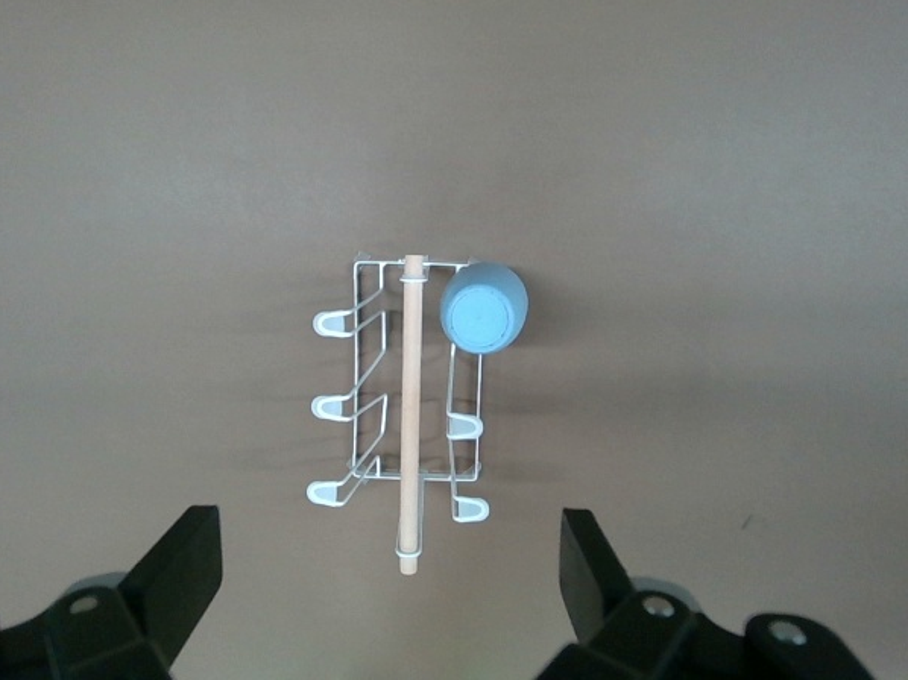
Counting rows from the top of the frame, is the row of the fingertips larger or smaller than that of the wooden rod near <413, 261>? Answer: The row number is larger for the fingertips.
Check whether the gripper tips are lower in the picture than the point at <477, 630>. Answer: No.
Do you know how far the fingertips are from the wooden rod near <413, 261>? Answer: Distance is 0.288 meters.
